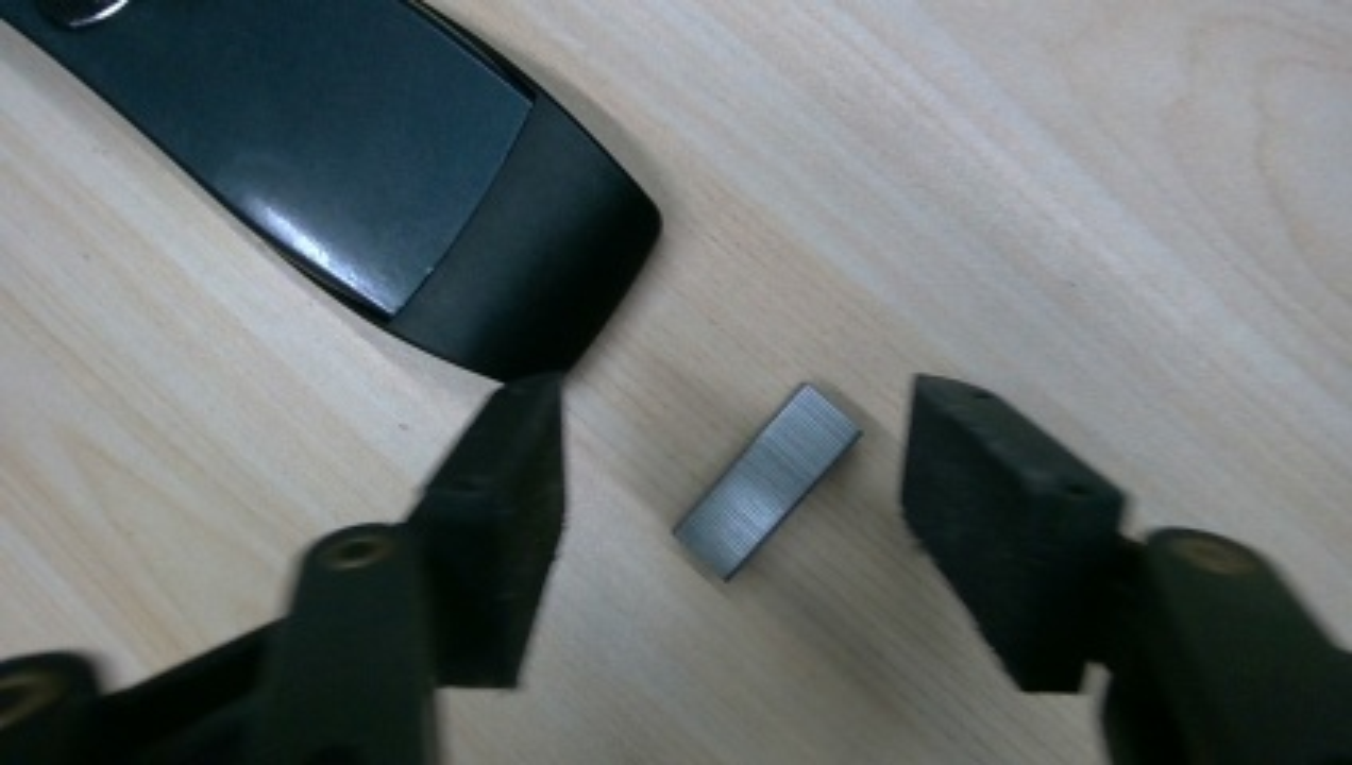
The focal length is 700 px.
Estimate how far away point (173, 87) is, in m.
0.12
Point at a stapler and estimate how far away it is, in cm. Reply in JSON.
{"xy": [368, 176], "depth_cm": 11.5}
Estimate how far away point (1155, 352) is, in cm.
11.7
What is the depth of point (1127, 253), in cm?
11.7
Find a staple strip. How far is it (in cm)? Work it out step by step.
Location: (766, 479)
Opposite edges: (694, 560), (833, 407)
Size in pixels = sqrt((833 - 694)^2 + (560 - 407)^2) = 207 px
True size ≈ 3.6 cm
Distance from the camera = focal length * true size / size in pixels = 700 * 3.6 / 207 = 12.2 cm
